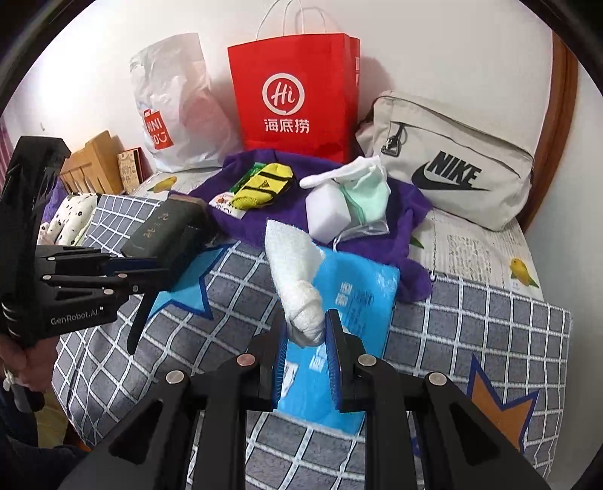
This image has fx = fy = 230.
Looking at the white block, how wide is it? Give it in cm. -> 5.5 centimetres
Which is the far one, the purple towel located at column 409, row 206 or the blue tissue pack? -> The purple towel
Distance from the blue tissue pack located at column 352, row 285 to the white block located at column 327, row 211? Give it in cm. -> 11.4 centimetres
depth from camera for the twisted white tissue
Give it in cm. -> 13.5 centimetres
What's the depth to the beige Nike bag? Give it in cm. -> 29.2 centimetres
